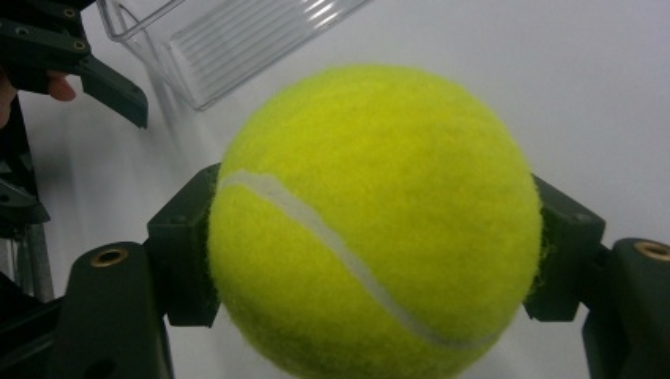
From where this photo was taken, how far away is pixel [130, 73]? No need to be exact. approx. 11 in
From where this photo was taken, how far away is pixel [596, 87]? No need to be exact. approx. 7 in
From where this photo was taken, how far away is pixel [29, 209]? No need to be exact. approx. 6 in
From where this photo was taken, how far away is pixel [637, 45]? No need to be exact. approx. 7 in
